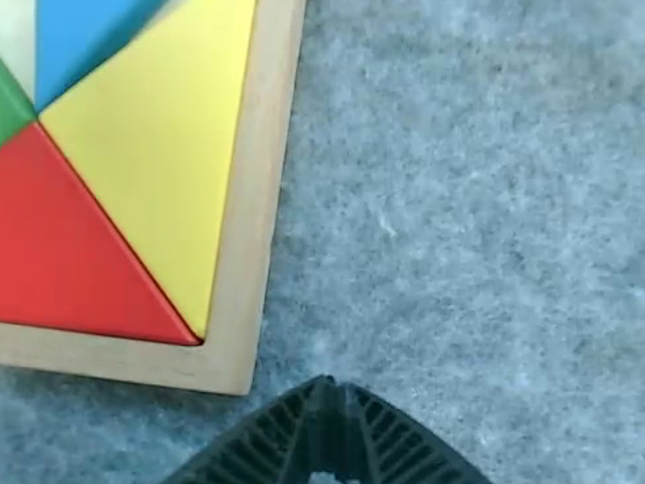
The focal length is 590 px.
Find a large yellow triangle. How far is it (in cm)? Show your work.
Position in the image: (144, 128)
Edge pixels: (44, 123), (232, 152)
Span in the image = √((232 - 44)² + (152 - 123)²) = 190 px
Actual span ≈ 4.6 cm
Distance from the camera = focal length · actual span / span in the image = 590 · 4.6 / 190 = 14.3 cm
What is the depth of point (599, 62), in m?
0.142
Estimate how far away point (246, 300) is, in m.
0.134
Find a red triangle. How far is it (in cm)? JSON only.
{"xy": [33, 255], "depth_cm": 13.7}
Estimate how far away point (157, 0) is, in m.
0.149
